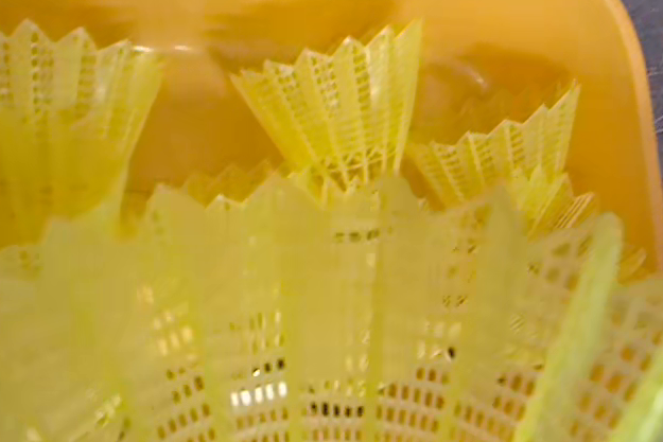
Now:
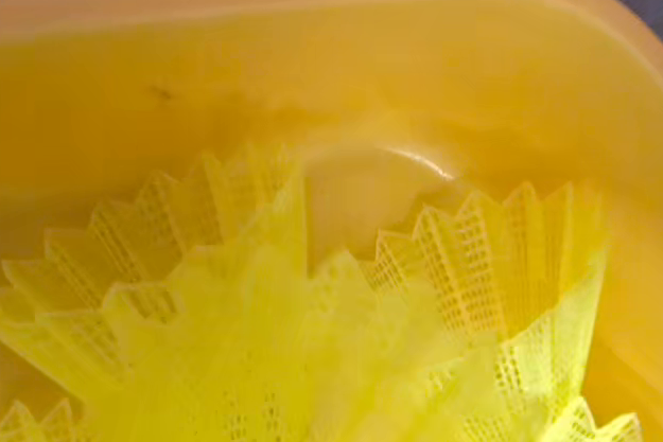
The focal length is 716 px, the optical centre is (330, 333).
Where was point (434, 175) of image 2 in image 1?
[477, 83]
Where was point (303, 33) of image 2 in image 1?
out of view
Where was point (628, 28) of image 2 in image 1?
out of view
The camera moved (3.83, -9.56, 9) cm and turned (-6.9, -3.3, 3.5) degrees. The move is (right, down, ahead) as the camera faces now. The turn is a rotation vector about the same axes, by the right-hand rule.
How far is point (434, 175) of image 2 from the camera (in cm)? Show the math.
Same point in image 1: (477, 83)
Lens distortion: small, but non-square pixels can throw off triangulation
Estimated depth ≈ 17.9 cm
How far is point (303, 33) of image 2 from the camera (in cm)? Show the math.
Same point in image 1: out of view, so can't triangulate
Estimated depth ≈ 11.3 cm
